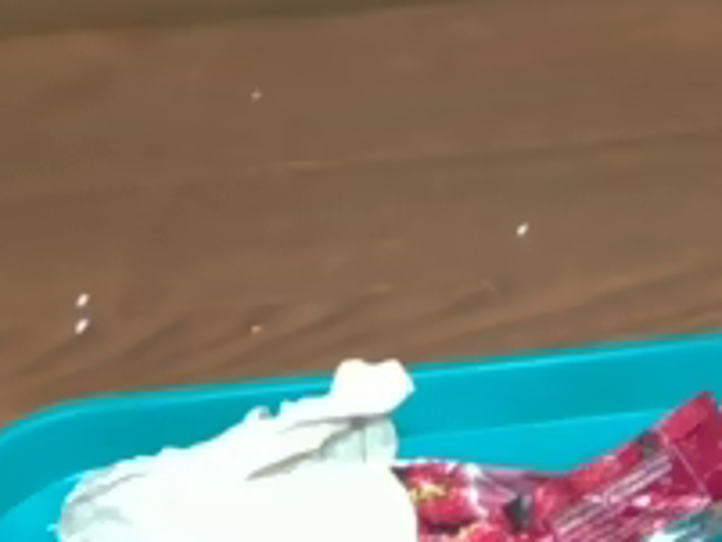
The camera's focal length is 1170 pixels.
### Give me the range from the camera to pixel 457,41. Tell me briefly.
It's roughly 57.3 cm from the lens.

### Work out how far pixel 450,482 is from the camera's viewpoint. Tell me briefly.
About 30.4 cm from the camera.

### am i right that pixel 152,486 is further from camera than pixel 335,353
No.

### So how far away from us is pixel 242,199 in this picture? Tell me briefly.
Roughly 46.1 cm from the viewpoint.

### How far from the camera would you say pixel 425,206 is? Tell me briefly.
Its depth is about 45.2 cm.

